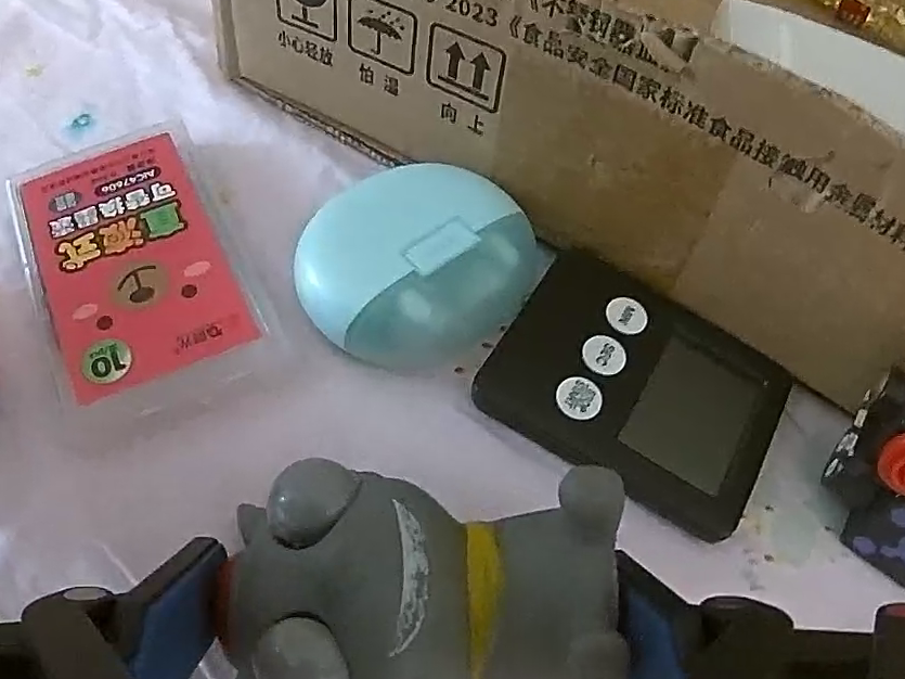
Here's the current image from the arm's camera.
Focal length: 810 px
Prompt: To drop the black timer seen at [609, 374] out of the shot soonest, which way should the camera pan, left or right? Answer in JSON.
Response: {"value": "left"}

Prompt: From the camera's view, the black timer seen at [609, 374] is not on which side of the card seen at [140, 286]: right or left? Answer in JSON.
Response: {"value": "left"}

Prompt: If this were one lens of a stereo pair, which would show the smaller disparity between left and right images: the grey toy dog seen at [362, 610] or the black timer seen at [609, 374]? Answer in JSON.
Response: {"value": "the black timer"}

Prompt: First claim: the grey toy dog seen at [362, 610] is closer to the camera than the card seen at [140, 286]. Second claim: the card seen at [140, 286] is closer to the camera than the grey toy dog seen at [362, 610]. Which should be rejected, the second claim or the first claim? Answer in JSON.
Response: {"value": "the second claim"}

Prompt: Scanning the image left to right, which of the grey toy dog seen at [362, 610] or the card seen at [140, 286] would the arm reach last? Answer in JSON.
Response: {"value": "the grey toy dog"}

